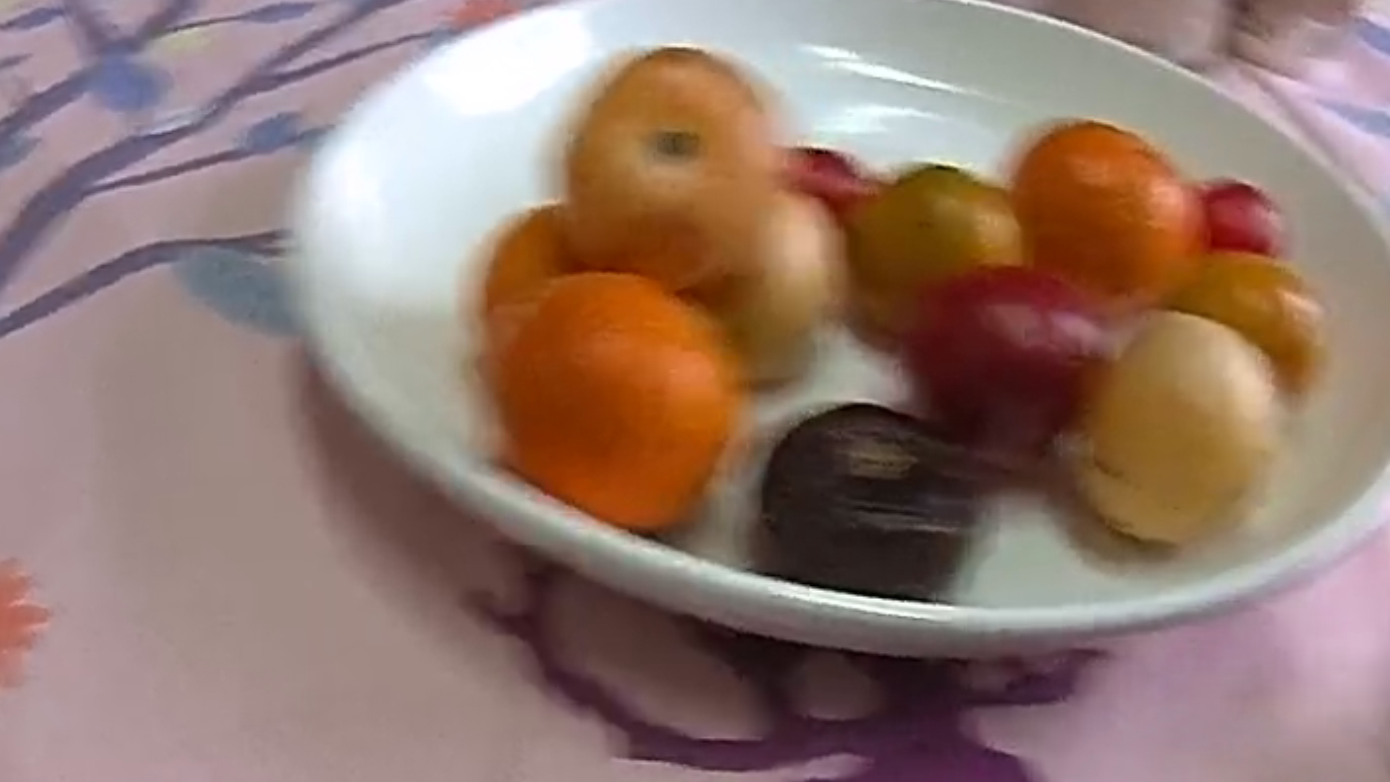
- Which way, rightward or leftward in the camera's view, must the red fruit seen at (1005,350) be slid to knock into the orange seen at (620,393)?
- leftward
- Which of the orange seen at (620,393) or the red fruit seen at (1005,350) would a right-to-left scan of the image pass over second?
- the orange
